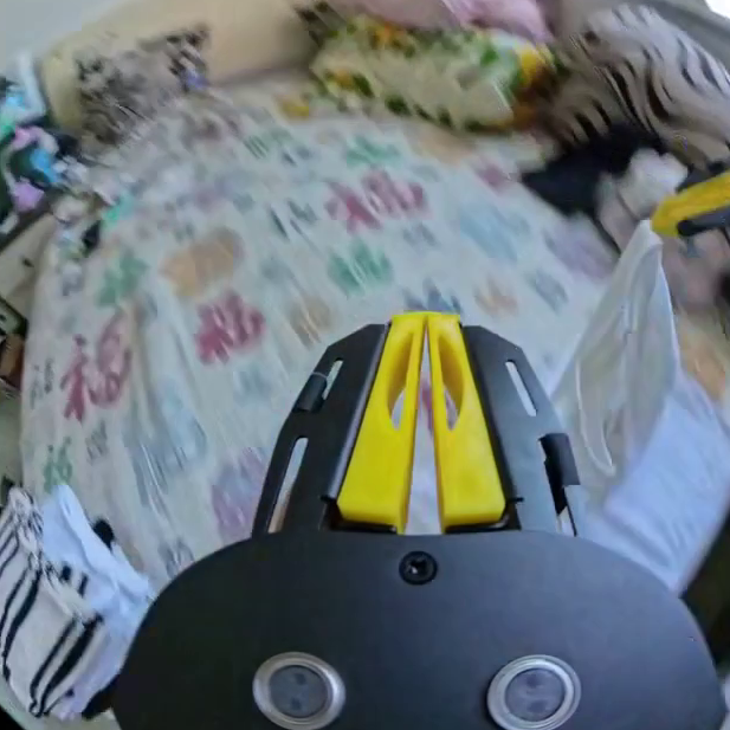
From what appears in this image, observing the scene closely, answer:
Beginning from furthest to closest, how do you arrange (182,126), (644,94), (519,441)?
(182,126)
(644,94)
(519,441)

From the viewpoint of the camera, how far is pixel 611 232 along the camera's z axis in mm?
485

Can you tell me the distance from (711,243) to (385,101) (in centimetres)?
93.2

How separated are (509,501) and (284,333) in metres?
0.444

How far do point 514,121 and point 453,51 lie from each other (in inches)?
10.56

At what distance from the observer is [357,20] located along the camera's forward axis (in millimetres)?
776

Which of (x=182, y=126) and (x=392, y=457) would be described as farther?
(x=182, y=126)

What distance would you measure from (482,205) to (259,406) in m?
0.528

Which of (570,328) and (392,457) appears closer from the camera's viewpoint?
(392,457)

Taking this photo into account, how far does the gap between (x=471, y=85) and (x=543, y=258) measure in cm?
54.7

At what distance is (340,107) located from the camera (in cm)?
82.8

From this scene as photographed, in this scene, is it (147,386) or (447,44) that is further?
(447,44)

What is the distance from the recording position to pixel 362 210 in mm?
578

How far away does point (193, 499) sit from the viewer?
0.380 m

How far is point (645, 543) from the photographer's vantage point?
275mm

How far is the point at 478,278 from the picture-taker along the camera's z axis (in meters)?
0.477

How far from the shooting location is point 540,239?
50.7 centimetres

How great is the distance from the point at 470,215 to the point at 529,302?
21.5cm

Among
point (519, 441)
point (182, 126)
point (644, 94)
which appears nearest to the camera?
point (519, 441)

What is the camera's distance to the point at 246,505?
372mm

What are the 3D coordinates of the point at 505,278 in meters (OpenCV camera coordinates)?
(0.219, -0.132, 0.474)

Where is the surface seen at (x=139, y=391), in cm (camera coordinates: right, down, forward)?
(-34.4, 5.1, 45.2)

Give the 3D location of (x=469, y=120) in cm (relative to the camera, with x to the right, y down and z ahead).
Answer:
(25.4, -64.1, 68.5)
